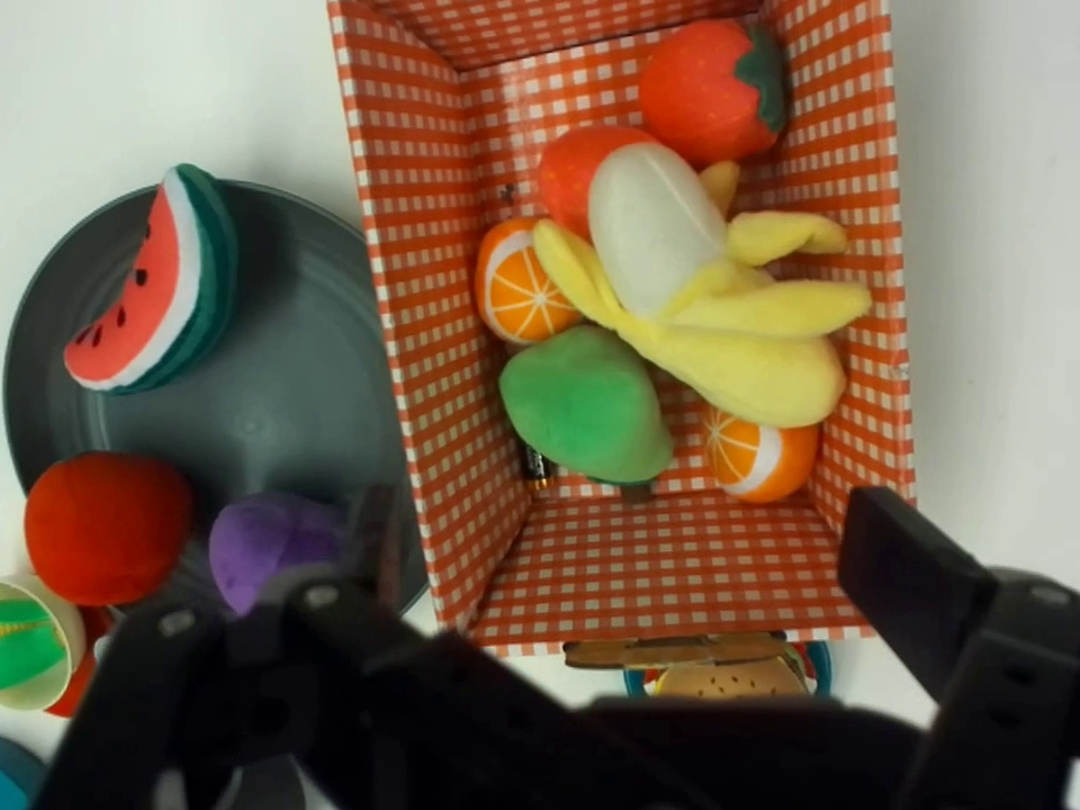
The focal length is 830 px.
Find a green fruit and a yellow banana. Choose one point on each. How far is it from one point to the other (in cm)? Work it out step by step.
Green fruit: pixel (586, 406), depth: about 33.3 cm
Yellow banana: pixel (734, 322), depth: about 28.3 cm
Offset in the image plane: about 5.1 cm
Depth offset = 33.3 - 28.3 = 5.0 cm
Distance = sqrt(offset in the image plane^2 + depth offset^2) = sqrt(5.1^2 + 5.0^2) = 7.1 cm
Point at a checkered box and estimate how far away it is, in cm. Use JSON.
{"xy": [447, 371], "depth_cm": 35.0}
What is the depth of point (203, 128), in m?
0.419
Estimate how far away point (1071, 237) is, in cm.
35.4
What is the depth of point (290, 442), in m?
0.443
